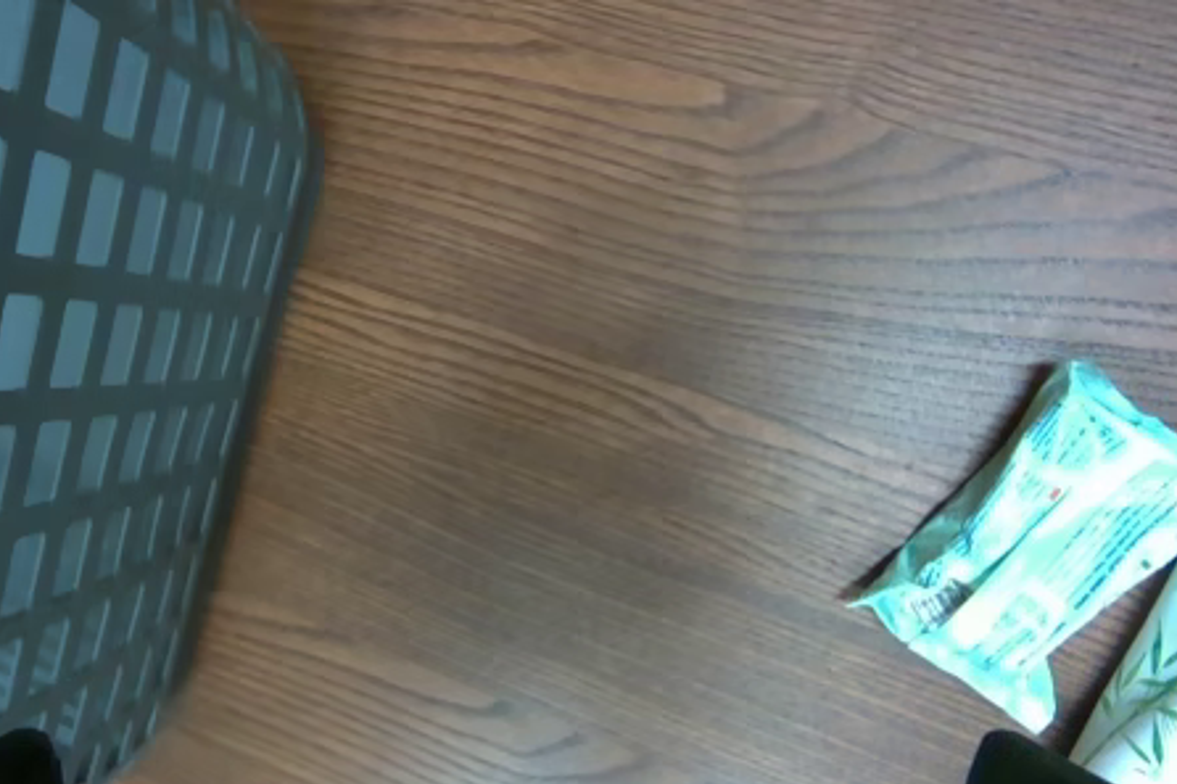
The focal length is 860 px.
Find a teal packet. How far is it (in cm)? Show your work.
Location: (1101, 492)
Opposite edges: (947, 669), (1161, 422)
Size in pixels = sqrt((1161 - 947)^2 + (669 - 422)^2) = 327 px
Physical size ≈ 11.6 cm
Depth = focal length * physical size / size in pixels = 860 * 11.6 / 327 = 30.5 cm
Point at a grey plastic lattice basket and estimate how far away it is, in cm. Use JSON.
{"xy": [9, 207], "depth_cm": 20.3}
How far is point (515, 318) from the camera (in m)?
0.379
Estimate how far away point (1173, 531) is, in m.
0.299
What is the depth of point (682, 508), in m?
0.370
